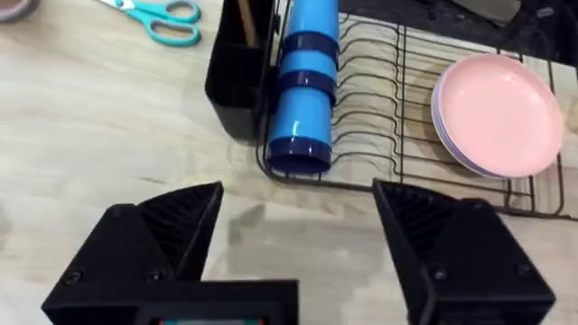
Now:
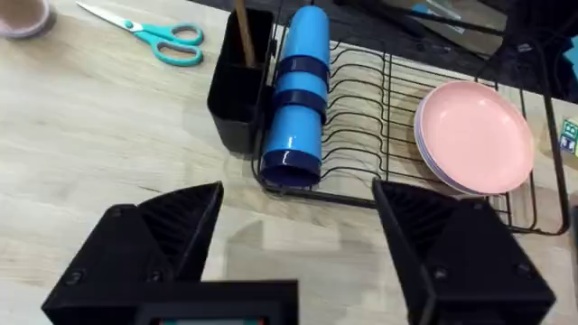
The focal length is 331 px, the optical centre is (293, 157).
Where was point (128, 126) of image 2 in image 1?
[125, 114]
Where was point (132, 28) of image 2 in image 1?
[122, 6]
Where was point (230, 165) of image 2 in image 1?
[234, 152]
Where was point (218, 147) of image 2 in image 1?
[220, 133]
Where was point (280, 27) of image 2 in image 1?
[283, 1]
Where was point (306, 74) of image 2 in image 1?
[313, 52]
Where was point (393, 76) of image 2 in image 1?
[408, 50]
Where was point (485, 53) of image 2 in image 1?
[501, 20]
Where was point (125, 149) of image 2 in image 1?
[122, 138]
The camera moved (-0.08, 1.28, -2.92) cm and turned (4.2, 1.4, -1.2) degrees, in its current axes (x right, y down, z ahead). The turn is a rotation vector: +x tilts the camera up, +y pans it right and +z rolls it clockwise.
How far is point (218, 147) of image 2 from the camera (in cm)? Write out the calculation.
In image 1: (220, 133)
Lens distortion: small
Without the rotation = (220, 133) rotated by (-4.2, -1.4, 1.2) degrees = (212, 156)
Disparity in y = 156 - 147 = 9 px, too small to triangulate
Depth ≈ 46.4 cm
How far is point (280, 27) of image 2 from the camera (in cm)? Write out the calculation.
In image 1: (283, 1)
Lens distortion: small
Without the rotation = (283, 1) rotated by (-4.2, -1.4, 1.2) degrees = (278, 29)
Disparity in x = 278 - 280 = -2 px, too small to triangulate
Depth ≈ 55.0 cm
